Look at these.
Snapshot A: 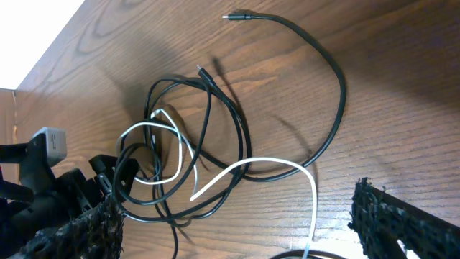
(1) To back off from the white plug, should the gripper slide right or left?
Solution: right
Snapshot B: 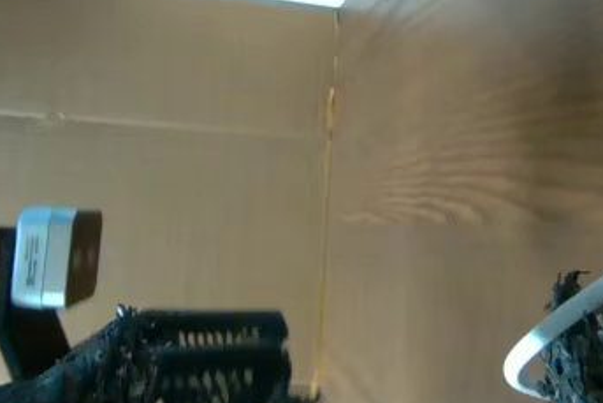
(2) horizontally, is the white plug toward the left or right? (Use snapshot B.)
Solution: left
